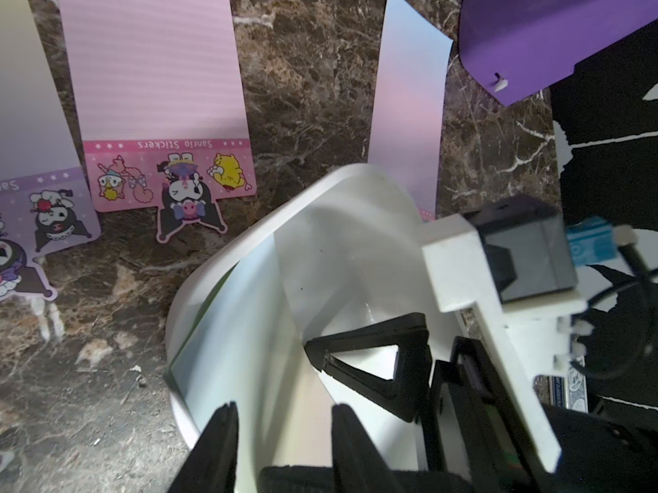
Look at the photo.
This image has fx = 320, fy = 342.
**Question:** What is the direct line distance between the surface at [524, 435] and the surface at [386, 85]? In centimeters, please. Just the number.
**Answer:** 25.2

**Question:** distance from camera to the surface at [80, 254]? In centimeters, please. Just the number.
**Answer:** 14.0

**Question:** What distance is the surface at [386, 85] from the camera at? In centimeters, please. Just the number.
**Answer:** 28.6

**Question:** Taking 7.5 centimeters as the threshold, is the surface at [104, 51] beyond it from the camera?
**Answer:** yep

